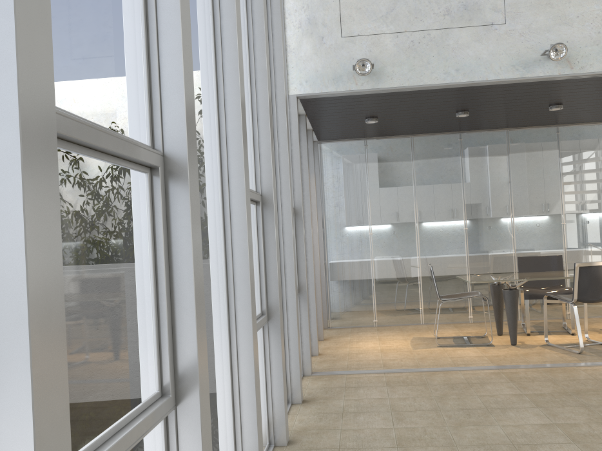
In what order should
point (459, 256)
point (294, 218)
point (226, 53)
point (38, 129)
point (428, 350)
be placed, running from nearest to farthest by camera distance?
1. point (38, 129)
2. point (226, 53)
3. point (294, 218)
4. point (428, 350)
5. point (459, 256)

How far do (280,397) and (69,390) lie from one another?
2.51 m

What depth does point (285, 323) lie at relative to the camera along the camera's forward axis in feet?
14.9

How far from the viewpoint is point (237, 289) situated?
2.75m

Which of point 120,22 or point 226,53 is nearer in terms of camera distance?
point 120,22

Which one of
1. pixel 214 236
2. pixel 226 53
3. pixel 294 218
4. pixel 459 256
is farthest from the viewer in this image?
pixel 459 256

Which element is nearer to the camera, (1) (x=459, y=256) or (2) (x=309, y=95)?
(2) (x=309, y=95)

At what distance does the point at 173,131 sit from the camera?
185 cm

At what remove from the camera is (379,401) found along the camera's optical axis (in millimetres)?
4484

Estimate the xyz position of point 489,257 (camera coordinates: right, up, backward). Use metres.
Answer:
(2.65, -0.45, -7.97)

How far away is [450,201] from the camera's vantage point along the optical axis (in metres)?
8.03

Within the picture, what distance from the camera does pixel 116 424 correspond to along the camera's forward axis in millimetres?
1476

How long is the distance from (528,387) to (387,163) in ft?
13.8

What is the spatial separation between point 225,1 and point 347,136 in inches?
206

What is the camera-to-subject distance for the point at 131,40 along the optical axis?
5.69 feet

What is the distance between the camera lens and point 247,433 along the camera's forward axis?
273cm

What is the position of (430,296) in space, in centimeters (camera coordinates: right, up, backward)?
(183, -100, -806)

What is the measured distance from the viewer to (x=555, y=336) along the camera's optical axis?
21.9 feet

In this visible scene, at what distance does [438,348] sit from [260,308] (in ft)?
11.2

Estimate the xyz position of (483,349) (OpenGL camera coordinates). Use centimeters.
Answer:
(198, -135, -618)

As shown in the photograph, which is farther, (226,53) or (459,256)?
(459,256)

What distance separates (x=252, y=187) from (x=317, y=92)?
7.31ft

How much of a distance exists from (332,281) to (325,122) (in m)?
2.43
